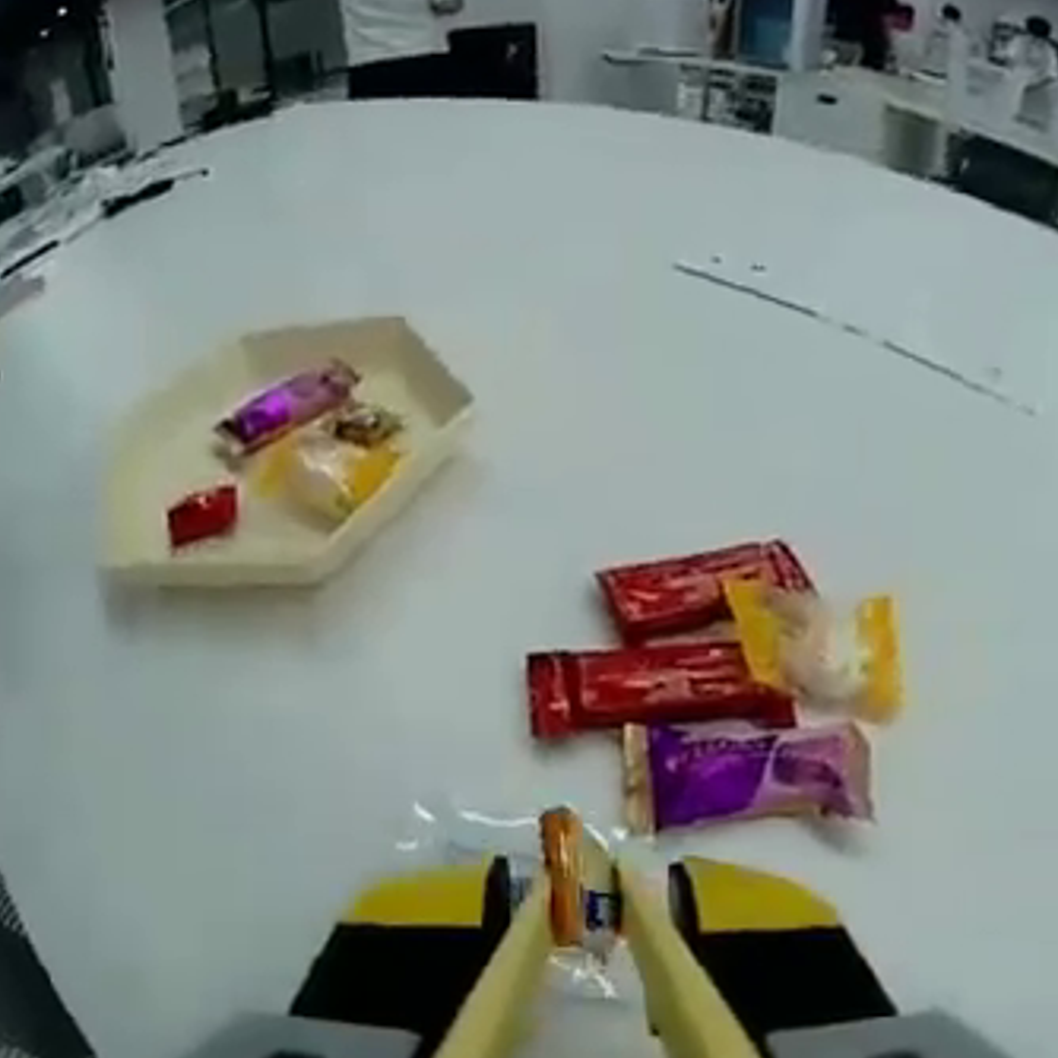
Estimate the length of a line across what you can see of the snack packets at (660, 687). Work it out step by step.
True span ≈ 7.8 cm
Edge pixels: (530, 699), (751, 680)
Span in the image = √((751 - 530)² + (699 - 680)²) = 222 px
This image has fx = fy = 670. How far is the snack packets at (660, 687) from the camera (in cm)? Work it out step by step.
Distance from the camera = focal length · true span / span in the image = 670 · 7.8 / 222 = 23.5 cm
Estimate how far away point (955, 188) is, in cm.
248.3
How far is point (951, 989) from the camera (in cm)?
16.2
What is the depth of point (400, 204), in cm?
62.2
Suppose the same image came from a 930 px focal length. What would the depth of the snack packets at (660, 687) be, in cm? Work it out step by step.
Distance from the camera = focal length · true span / span in the image = 930 · 7.8 / 222 = 32.7 cm
